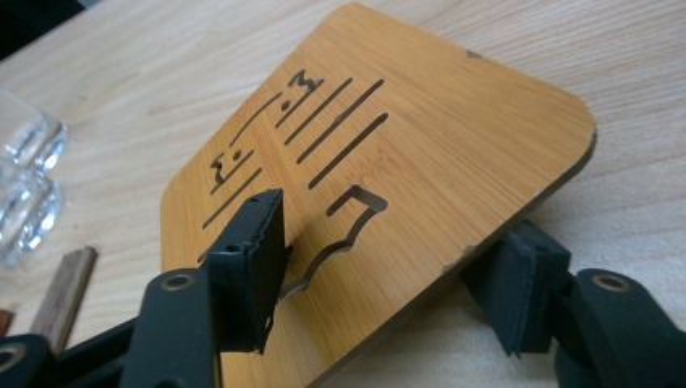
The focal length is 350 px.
Estimate the camera's range to the point at [589, 70]. Report lengths in centimetres. Number only.
Answer: 11.6
Estimate the camera's range to the point at [272, 206]. Report lengths in centimetres. Number only.
Answer: 8.8
Estimate the camera's range to the point at [146, 125]. Report lengths in centimetres. Number only.
Answer: 23.8
Estimate the camera's range to the point at [63, 345]. Report lengths in centimetres. Number only.
Answer: 17.4
Estimate the camera's range to the point at [25, 244]. Report lengths in centimetres. Number only.
Answer: 23.0
Estimate the camera's range to the point at [478, 246]. Report lengths in centimetres. Number only.
Answer: 6.9
